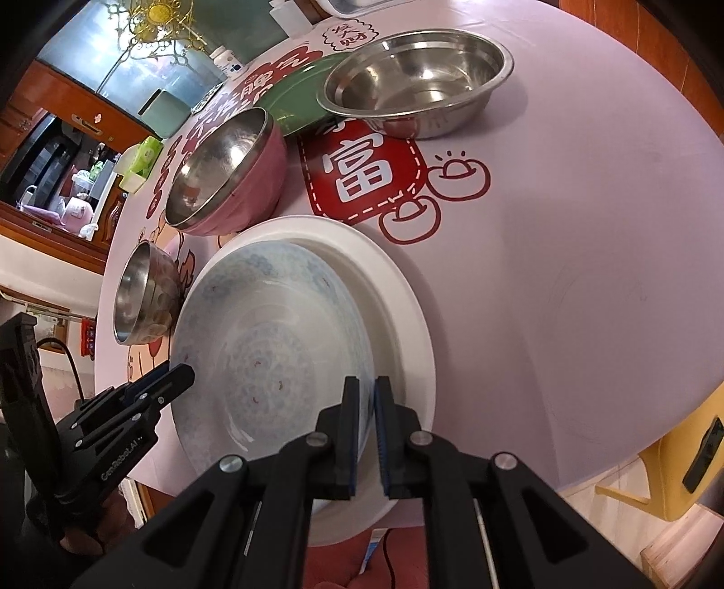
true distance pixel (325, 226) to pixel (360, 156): 78 millimetres
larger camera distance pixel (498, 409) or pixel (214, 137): Pixel (214, 137)
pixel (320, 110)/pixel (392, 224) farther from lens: Pixel (320, 110)
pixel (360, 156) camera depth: 195 millimetres
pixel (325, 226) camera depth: 168 millimetres
